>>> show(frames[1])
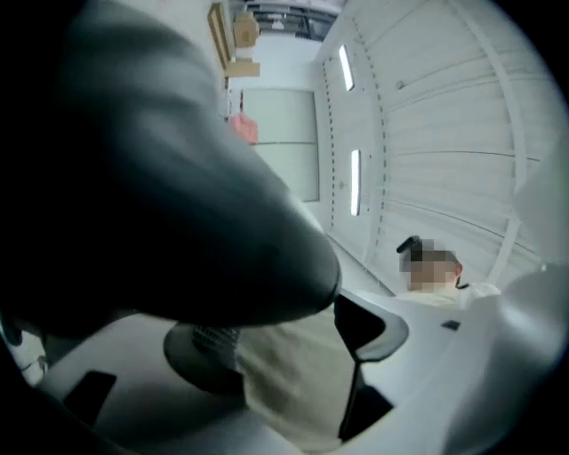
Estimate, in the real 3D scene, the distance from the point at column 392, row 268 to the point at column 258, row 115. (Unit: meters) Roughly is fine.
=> roughly 4.7 metres
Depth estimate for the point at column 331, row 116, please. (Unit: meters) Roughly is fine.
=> roughly 3.1 metres
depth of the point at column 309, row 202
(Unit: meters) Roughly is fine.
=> roughly 4.0 metres
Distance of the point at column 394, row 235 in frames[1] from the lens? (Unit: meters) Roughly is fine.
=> roughly 1.9 metres
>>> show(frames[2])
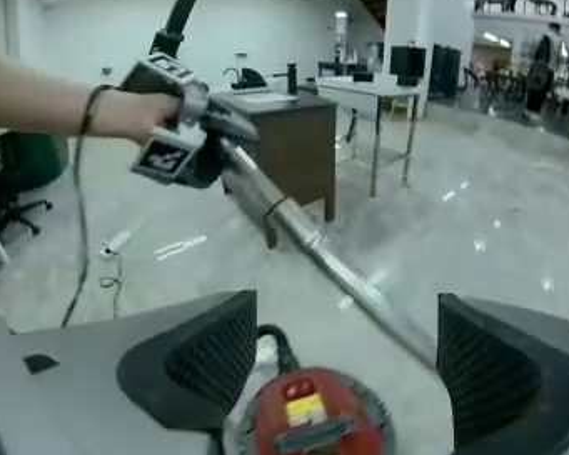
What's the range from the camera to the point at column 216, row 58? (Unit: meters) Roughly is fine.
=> roughly 4.4 metres
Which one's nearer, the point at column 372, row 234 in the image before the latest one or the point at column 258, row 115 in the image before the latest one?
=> the point at column 372, row 234 in the image before the latest one
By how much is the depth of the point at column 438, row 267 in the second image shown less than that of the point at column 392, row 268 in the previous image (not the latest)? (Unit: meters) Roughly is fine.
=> 0.7 metres
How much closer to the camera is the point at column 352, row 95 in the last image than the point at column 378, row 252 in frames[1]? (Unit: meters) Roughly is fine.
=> 0.8 metres
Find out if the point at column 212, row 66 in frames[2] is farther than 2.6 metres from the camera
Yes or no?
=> yes
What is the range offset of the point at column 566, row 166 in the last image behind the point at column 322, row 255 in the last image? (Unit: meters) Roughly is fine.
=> roughly 1.6 metres
